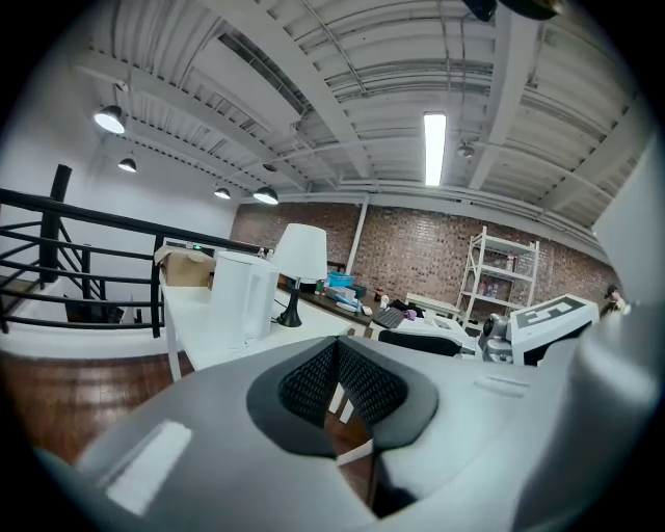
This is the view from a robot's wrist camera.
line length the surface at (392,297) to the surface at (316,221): 251.8 cm
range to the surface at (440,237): 259.3 cm
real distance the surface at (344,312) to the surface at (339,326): 24.7 cm
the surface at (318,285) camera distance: 112.8 cm
